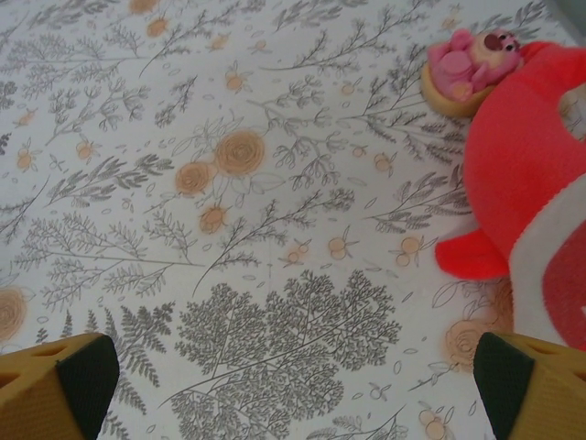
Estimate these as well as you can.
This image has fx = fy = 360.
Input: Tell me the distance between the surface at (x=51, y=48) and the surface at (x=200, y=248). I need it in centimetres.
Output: Approx. 26.8 centimeters
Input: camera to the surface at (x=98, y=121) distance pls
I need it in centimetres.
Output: Approx. 31.1 centimeters
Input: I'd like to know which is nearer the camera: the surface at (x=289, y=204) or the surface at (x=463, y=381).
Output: The surface at (x=463, y=381)
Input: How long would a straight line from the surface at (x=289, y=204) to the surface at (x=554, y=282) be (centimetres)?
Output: Approx. 16.0 centimeters
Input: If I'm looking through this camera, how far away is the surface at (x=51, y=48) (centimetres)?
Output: Approx. 34.8 centimeters
